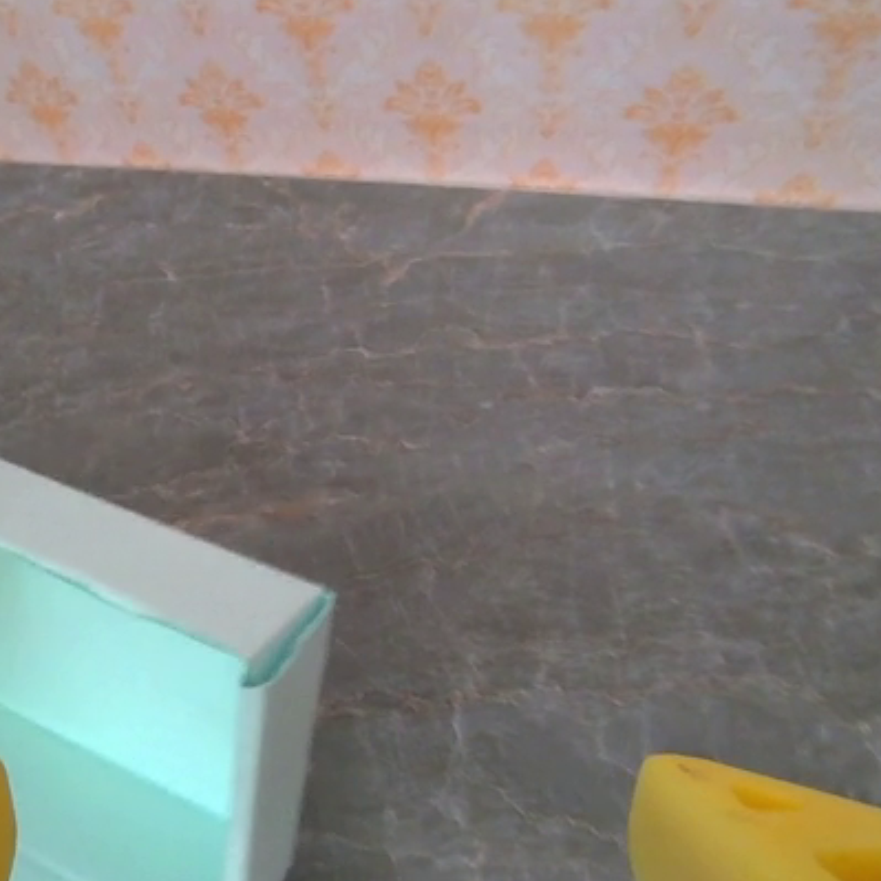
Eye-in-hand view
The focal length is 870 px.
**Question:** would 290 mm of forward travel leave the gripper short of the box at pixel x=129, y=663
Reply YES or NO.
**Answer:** NO

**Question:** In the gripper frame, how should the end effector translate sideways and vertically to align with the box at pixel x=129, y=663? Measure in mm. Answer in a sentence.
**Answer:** It's 57 mm left and 94 mm down.

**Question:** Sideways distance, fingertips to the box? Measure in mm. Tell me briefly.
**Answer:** 57 mm left, approximately.

